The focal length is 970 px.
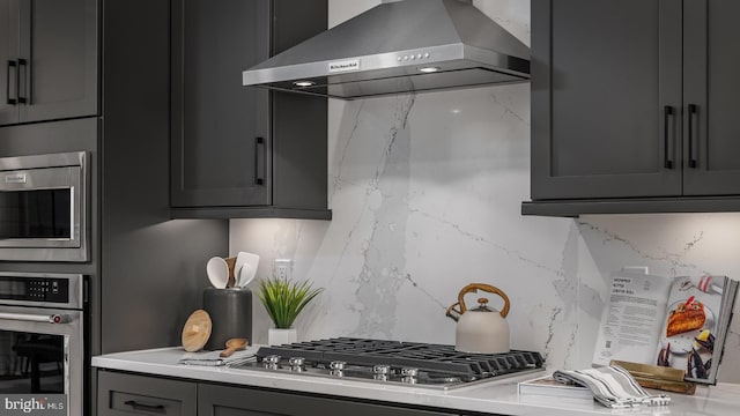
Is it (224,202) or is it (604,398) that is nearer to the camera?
(604,398)

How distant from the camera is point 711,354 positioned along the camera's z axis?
2541mm

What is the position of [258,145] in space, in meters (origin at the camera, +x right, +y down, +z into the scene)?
(-0.39, -0.22, 3.41)

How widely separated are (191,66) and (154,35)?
0.18 meters

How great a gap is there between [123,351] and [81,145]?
753 mm

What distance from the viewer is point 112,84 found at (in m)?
3.43

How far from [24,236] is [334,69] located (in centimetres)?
143

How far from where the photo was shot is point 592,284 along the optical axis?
2.96m

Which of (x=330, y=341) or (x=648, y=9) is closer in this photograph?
(x=648, y=9)

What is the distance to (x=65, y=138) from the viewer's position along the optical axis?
350 cm

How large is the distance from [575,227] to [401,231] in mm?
663

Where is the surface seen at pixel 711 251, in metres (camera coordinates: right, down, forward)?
(0.97, 0.12, 2.73)

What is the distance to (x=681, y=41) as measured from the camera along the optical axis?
2.48 meters

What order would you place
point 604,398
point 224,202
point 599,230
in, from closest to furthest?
point 604,398, point 599,230, point 224,202

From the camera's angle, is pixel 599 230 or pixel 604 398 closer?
pixel 604 398

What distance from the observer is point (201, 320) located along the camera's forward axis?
3479 millimetres

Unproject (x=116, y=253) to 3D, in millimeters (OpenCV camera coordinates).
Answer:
(-898, 162, 3416)

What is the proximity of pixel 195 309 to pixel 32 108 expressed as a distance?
97 cm

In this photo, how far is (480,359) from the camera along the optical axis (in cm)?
282

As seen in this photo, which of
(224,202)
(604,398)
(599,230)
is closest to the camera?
(604,398)

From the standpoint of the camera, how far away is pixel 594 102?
2621mm

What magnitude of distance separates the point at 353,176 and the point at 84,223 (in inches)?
38.1

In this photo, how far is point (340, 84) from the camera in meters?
3.26
